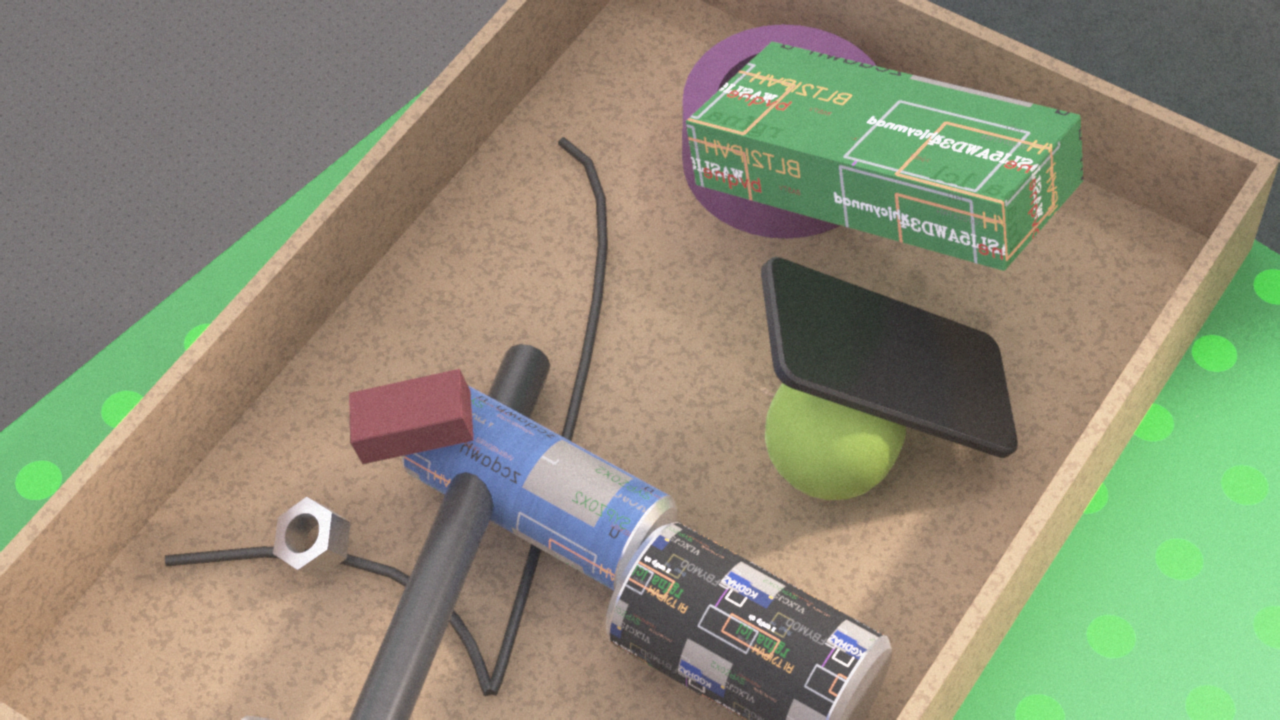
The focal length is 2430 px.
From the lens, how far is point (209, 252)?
2.356 m

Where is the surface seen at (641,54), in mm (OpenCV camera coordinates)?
(1, -175, 1392)

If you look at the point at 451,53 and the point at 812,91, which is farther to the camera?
the point at 451,53

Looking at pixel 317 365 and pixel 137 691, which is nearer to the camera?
pixel 137 691

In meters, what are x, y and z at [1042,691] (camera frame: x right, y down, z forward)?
(0.193, 0.159, 1.161)

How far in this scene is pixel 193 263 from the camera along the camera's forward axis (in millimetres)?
2349

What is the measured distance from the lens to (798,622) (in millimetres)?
1106

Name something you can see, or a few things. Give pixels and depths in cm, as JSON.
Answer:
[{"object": "box", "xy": [888, 153], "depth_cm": 119.4}]

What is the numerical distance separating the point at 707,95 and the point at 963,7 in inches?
20.45

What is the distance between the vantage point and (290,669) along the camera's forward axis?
46.04 inches

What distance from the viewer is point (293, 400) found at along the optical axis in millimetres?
1259

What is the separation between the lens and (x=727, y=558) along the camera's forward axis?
3.715 feet

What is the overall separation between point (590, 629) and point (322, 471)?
0.165 m

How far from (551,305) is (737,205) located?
11.4 centimetres

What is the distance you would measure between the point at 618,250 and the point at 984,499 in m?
0.244

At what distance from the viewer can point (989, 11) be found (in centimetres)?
175.8

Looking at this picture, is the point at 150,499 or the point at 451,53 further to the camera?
the point at 451,53

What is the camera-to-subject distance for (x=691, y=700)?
115.7cm
